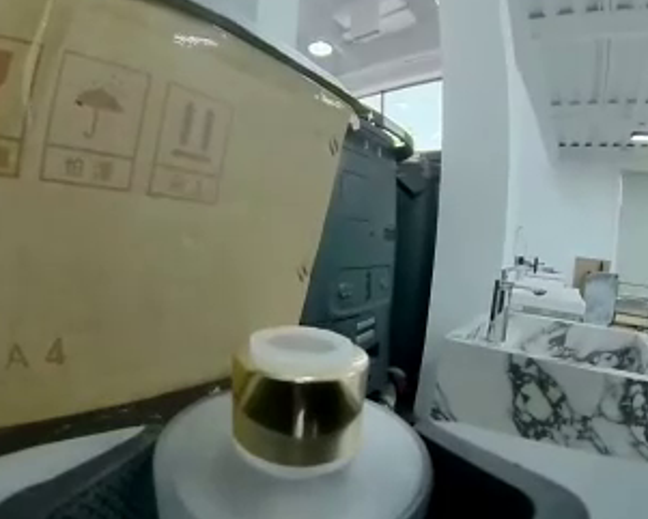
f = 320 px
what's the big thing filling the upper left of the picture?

it's a tan cardboard box with printed symbols on it.

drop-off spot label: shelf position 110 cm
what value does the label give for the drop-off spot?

110 cm

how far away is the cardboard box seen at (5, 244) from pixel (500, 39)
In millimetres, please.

1398 millimetres.

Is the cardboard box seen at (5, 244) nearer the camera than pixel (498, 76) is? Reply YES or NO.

YES.

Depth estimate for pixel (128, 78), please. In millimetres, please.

148 millimetres.

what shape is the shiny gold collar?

a cylinder

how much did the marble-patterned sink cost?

can't tell from the photo

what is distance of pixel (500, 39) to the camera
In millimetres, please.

977 millimetres.

